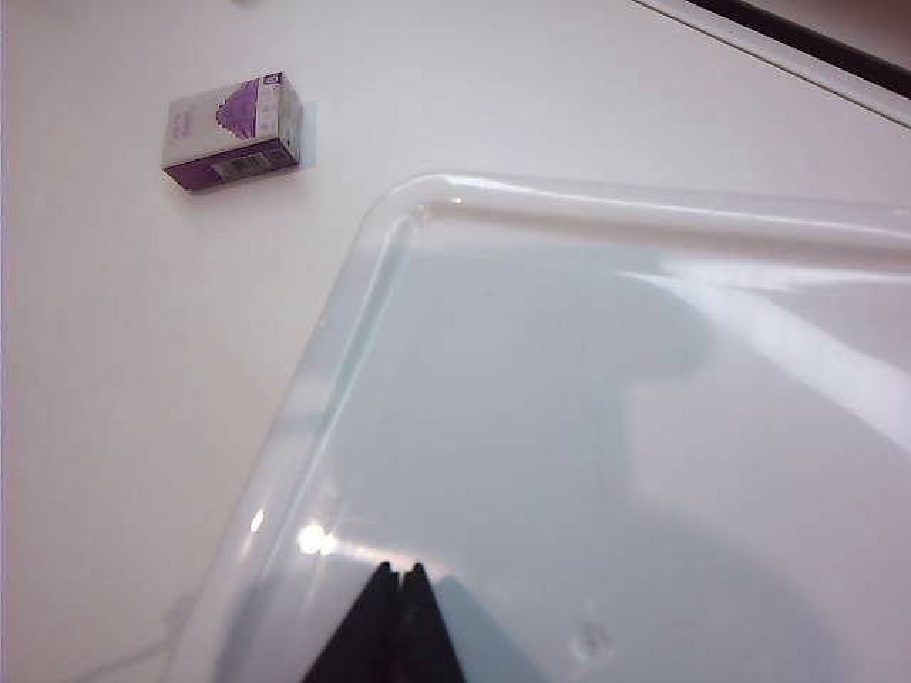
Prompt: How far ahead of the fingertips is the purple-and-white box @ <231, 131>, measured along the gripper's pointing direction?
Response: The purple-and-white box @ <231, 131> is 31.4 centimeters ahead.

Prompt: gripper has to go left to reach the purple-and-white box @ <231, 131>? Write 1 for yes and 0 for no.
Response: 1

